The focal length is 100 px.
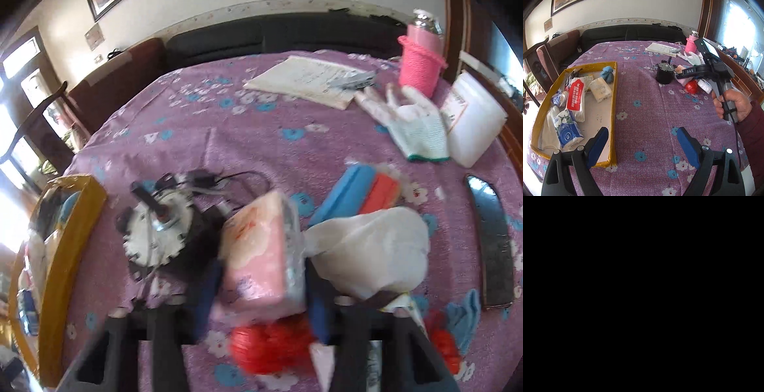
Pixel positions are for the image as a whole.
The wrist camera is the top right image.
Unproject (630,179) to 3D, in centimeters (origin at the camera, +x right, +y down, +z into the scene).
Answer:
(-2.2, 14.1, 11.9)

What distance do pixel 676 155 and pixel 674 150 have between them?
1.3 cm

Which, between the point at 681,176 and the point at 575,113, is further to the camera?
the point at 575,113

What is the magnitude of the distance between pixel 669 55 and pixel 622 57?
26.8 centimetres

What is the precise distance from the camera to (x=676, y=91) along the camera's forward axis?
0.284 m

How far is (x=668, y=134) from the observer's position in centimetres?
19.1

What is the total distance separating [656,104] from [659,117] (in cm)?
4.0

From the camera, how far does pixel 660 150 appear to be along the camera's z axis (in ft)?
0.539

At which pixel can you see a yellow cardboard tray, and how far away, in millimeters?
(614,96), 207 millimeters

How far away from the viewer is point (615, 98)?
8.75 inches

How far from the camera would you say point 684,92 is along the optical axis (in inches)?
11.53

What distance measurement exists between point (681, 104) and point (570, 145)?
0.968 ft

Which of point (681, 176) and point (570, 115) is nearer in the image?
point (681, 176)

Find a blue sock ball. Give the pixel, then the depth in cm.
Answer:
(607, 73), 27.0 cm

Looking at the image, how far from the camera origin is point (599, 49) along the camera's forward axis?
1.732 ft

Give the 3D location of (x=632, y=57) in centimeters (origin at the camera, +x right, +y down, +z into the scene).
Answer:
(-4.9, -18.4, 40.8)

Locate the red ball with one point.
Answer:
(692, 87)

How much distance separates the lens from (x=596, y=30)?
116.4 cm

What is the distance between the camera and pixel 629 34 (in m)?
1.253
